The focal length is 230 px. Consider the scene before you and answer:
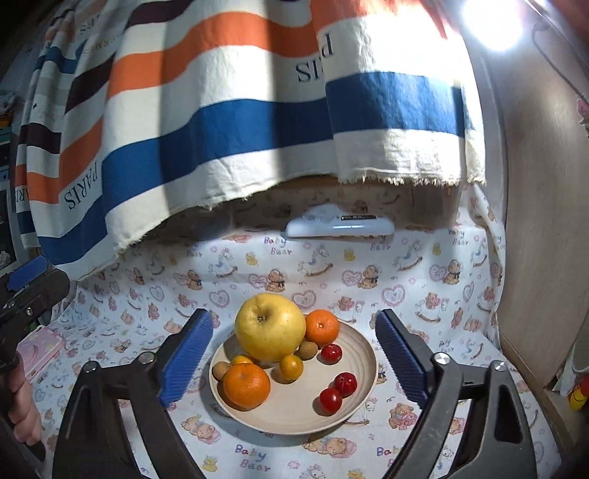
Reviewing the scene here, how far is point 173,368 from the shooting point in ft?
0.20

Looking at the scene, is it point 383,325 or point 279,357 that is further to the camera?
point 279,357

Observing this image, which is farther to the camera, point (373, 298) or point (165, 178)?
point (373, 298)

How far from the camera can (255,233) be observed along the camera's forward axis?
0.33m

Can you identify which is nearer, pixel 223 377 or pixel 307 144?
pixel 223 377

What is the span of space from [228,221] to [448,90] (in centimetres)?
34.9

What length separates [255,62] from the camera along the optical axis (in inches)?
7.85

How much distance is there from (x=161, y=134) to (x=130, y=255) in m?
0.23

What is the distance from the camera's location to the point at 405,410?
6.68 inches

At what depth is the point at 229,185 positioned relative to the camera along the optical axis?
0.23 metres

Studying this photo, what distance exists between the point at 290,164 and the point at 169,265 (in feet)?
0.79

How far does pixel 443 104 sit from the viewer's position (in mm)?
161

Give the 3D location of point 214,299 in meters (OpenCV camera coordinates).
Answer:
(-0.126, 0.081, 0.336)

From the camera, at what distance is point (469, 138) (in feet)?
0.55

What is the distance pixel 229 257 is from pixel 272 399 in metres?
0.20

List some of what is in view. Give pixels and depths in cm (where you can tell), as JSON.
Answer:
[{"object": "beige plate", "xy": [353, 407], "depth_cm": 17.6}, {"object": "big yellow apple", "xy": [270, 327], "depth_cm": 23.3}, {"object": "wooden panel", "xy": [544, 220]}]

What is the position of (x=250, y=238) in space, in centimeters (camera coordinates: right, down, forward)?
(-6.0, -1.3, 30.6)

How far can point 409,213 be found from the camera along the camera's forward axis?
1.126 feet
